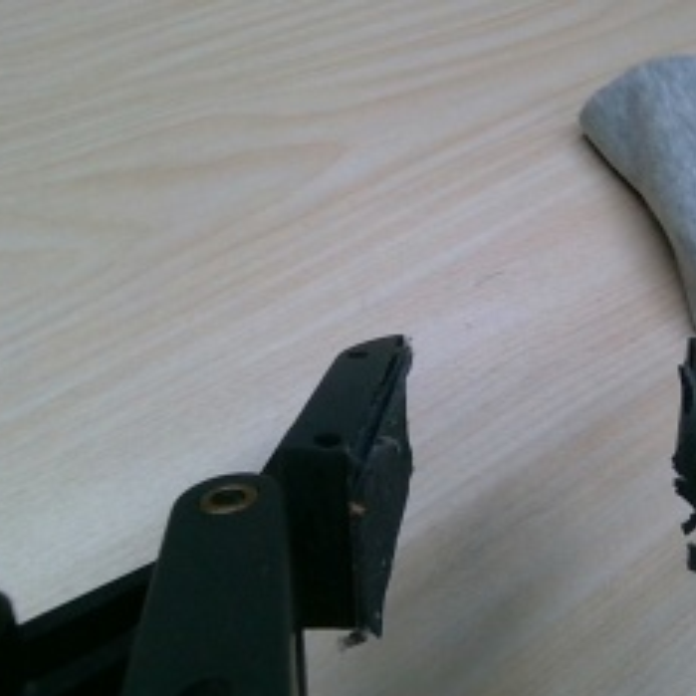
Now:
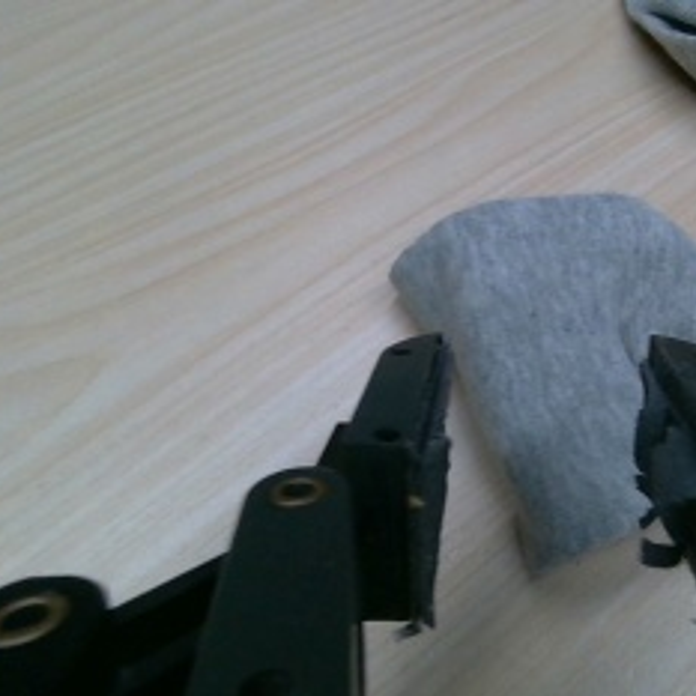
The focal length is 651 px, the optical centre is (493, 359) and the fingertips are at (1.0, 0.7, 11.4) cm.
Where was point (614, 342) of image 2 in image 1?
out of view
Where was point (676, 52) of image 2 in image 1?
out of view
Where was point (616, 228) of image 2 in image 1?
out of view
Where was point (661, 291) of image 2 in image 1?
out of view
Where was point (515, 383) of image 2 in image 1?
out of view
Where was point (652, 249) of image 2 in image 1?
out of view
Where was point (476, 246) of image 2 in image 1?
[666, 85]
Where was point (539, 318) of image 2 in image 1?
out of view
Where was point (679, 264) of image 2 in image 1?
out of view
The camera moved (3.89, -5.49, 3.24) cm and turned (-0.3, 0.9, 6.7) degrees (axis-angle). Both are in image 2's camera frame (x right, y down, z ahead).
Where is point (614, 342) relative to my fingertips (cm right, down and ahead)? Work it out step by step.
In image 1: out of view, so can't triangulate
Depth by eye: about 14.1 cm
Right of the camera = (x - centre x) * depth / focal length = (614 - 493) * 14.1 / 651 = 2.6 cm
Down from the camera = (y - centre y) * depth / focal length = (342 - 359) * 14.1 / 651 = -0.4 cm
Offset = (right, down, depth) - fingertips = (2.6, -0.4, 14.1) - (1.0, 0.7, 11.4) = (1.6, -1.1, 2.7) cm
Between the fingers? no
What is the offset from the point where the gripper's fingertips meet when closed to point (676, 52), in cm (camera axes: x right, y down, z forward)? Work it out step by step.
In image 1: out of view, so can't triangulate
Depth by eye: about 21.3 cm
Right of the camera = (x - centre x) * depth / focal length = (676 - 493) * 21.3 / 651 = 6.0 cm
Down from the camera = (y - centre y) * depth / focal length = (52 - 359) * 21.3 / 651 = -10.0 cm
Offset = (right, down, depth) - fingertips = (6.0, -10.0, 21.3) - (1.0, 0.7, 11.4) = (5.0, -10.7, 9.9) cm
Between the fingers? no
